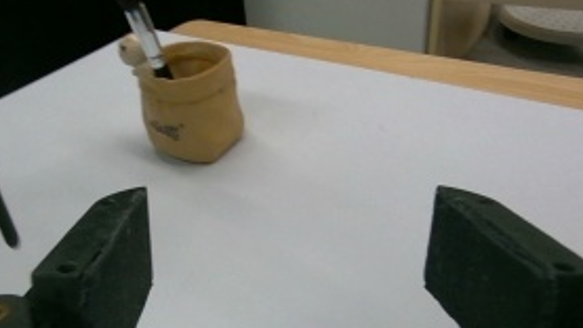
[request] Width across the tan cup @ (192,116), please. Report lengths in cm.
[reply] Around 7.5 cm, I'd say.
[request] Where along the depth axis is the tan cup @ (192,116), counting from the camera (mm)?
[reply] About 347 mm from the camera.
